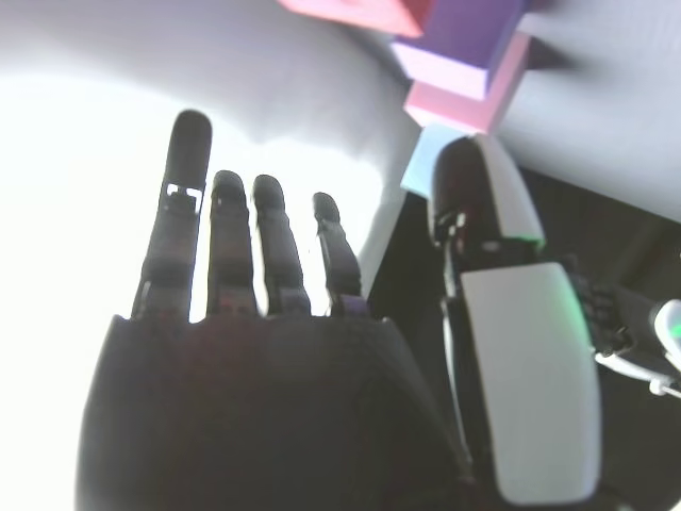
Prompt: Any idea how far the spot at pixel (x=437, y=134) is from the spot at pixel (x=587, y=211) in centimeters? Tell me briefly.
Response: ~56.6 cm

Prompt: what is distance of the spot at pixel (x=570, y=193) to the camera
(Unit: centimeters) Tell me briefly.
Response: Looks like 66.0 cm.

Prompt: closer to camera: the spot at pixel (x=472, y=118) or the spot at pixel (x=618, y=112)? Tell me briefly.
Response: I'd say the spot at pixel (x=472, y=118).

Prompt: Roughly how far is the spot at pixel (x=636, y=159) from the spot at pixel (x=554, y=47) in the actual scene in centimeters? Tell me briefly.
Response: My estimate is 22.0 cm.

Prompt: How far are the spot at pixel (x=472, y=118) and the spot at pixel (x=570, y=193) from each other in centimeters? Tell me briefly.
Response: Around 56.5 cm.

